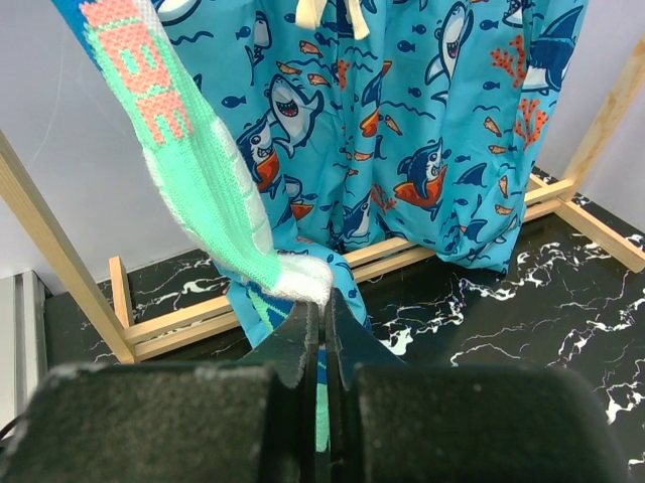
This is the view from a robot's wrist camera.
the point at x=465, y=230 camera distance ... 41.7 centimetres
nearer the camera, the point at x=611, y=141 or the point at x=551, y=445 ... the point at x=551, y=445
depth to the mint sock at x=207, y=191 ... 11.4 centimetres
